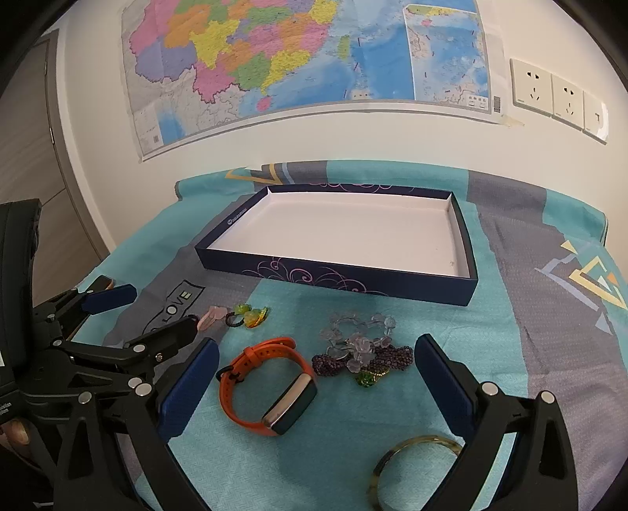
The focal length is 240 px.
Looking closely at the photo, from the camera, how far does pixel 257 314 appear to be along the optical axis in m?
0.20

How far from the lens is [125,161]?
1.995 ft

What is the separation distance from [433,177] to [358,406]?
0.36 m

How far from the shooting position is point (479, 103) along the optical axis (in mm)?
247

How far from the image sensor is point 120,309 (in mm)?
240

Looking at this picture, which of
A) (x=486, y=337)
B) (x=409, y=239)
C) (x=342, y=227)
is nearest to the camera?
(x=486, y=337)

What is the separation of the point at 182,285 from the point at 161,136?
0.54 m

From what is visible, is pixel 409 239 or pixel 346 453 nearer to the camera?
pixel 346 453

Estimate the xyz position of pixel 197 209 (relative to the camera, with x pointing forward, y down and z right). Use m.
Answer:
(0.459, -0.134, -0.253)

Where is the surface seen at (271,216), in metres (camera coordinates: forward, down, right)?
(0.357, -0.084, -0.067)

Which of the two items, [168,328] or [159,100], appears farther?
[159,100]

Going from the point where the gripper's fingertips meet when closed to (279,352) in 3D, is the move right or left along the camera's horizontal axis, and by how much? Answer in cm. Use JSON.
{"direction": "left", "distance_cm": 2.7}

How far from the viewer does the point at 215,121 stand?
1.411 ft

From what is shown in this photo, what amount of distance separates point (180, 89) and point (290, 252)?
528 mm

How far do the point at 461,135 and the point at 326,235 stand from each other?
293 millimetres

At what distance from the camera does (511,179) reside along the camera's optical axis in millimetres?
294

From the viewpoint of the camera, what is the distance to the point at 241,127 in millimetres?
425

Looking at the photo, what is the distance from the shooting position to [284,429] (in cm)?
12.3

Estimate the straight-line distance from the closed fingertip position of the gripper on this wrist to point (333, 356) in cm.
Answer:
4.6

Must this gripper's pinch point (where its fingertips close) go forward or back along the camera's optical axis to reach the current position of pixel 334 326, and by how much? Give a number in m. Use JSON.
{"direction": "forward", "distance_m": 0.061}

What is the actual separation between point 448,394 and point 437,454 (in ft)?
0.24

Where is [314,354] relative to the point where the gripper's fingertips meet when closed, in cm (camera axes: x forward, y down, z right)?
(4.3, 2.5, -0.1)

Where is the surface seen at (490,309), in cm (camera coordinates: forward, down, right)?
(17.0, 3.4, 15.6)

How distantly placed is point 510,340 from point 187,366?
0.720ft

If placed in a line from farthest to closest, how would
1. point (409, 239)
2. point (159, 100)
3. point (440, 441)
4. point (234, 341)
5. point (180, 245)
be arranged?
point (159, 100)
point (180, 245)
point (409, 239)
point (234, 341)
point (440, 441)

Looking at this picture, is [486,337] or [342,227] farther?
[342,227]

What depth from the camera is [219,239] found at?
298mm
